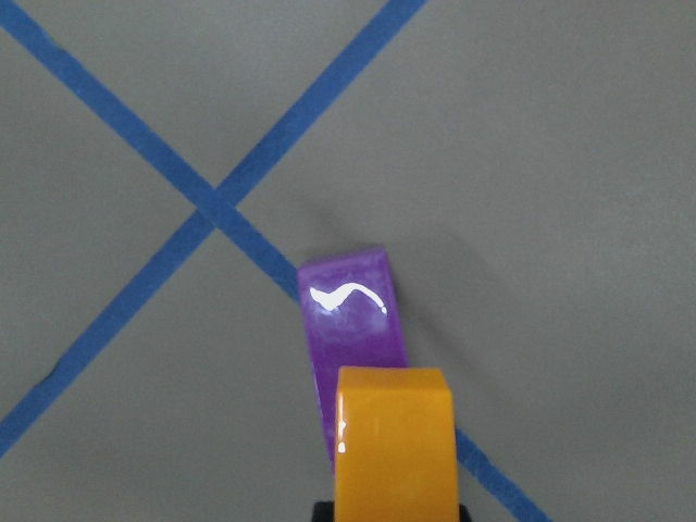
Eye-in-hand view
Of the two, the spot at pixel (x=408, y=436) and the spot at pixel (x=14, y=119), which is closest to the camera? Answer in a sentence.
Answer: The spot at pixel (x=408, y=436) is closest.
closer one? the spot at pixel (x=518, y=432) / the spot at pixel (x=420, y=468)
Answer in a sentence.
Answer: The spot at pixel (x=420, y=468) is nearer the lens.
what depth is the spot at pixel (x=536, y=494) at
Answer in a sentence.
Answer: The spot at pixel (x=536, y=494) sits about 0.193 m away.
How far would I have to move to get from the spot at pixel (x=408, y=436) to the spot at pixel (x=14, y=119) in a straight line? Answer in a sentence.
Answer: I get 0.181 m.
Estimate the distance that separates the spot at pixel (x=536, y=494) and the spot at pixel (x=518, y=432). Answer in a sentence.
Answer: I'd say 0.026 m.
Work out how far the spot at pixel (x=295, y=406) is from the spot at pixel (x=475, y=227). Answer in a sentence.
Answer: I get 0.096 m.
How far from the camera would you say the spot at pixel (x=475, y=227) is? Answer in a sentence.
Answer: I'd say 0.183 m.
